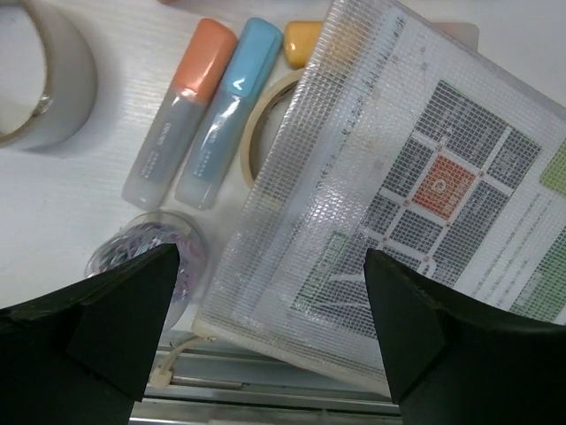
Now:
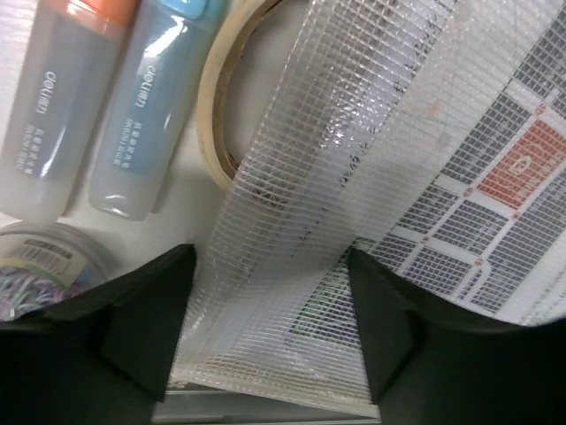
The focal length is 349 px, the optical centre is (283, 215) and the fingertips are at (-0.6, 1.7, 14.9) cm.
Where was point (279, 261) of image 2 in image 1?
[280, 246]
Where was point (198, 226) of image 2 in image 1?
[236, 216]
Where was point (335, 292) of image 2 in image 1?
[323, 278]
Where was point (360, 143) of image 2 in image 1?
[326, 163]
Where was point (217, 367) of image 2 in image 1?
[237, 328]
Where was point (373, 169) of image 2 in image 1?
[336, 181]
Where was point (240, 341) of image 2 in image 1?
[252, 309]
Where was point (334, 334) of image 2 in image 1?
[323, 312]
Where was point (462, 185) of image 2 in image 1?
[400, 197]
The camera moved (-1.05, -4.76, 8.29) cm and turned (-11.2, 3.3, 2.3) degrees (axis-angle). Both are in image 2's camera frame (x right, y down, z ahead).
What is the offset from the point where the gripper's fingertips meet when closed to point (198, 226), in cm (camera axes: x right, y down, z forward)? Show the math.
In image 1: (236, 216)
Lens distortion: small
Without the rotation = (236, 216) rotated by (11.2, -3.3, -2.3) degrees = (213, 149)
Shift in y = 149 − 226 = -77 px
Pixels from centre = 149 − 215 = -66 px
Depth = (focal length × move down − pixels from centre × move ahead) ÷ shift = (349 × (-4.76) − (-66) × 8.29) ÷ (-77) = (-1661.24 − (-547.14)) ÷ (-77) = -1114.1 ÷ (-77) = 14.5 cm
Right of the camera = (x − centre x) × depth ÷ focal length = (198 − 283) × 14.5 ÷ 349 = -3.5 cm
Down from the camera = (y − centre y) × depth ÷ focal length = (226 − 215) × 14.5 ÷ 349 = 0.5 cm
Offset = (right, down, depth) − fingertips = (-3.5, 0.5, 14.5) − (-0.6, 1.7, 14.9) = (-2.9, -1.2, -0.4) cm
Between the fingers? maybe
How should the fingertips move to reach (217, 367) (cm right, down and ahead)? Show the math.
In image 1: (237, 328)
Lens distortion: small
Without the rotation = (237, 328) rotated by (11.2, -3.3, -2.3) degrees = (222, 259)
Shift in y = 259 − 367 = -108 px
Pixels from centre = 259 − 215 = 44 px
Depth = (focal length × move down − pixels from centre × move ahead) ÷ shift = (349 × (-4.76) − 44 × 8.29) ÷ (-108) = (-1661.24 − 364.76) ÷ (-108) = -2026 ÷ (-108) = 18.8 cm
Right of the camera = (x − centre x) × depth ÷ focal length = (217 − 283) × 18.8 ÷ 349 = -3.6 cm
Down from the camera = (y − centre y) × depth ÷ focal length = (367 − 215) × 18.8 ÷ 349 = 8.2 cm
Offset = (right, down, depth) − fingertips = (-3.6, 8.2, 18.8) − (-0.6, 1.7, 14.9) = (-3.0, 6.5, 3.9) cm
Between the fingers? no
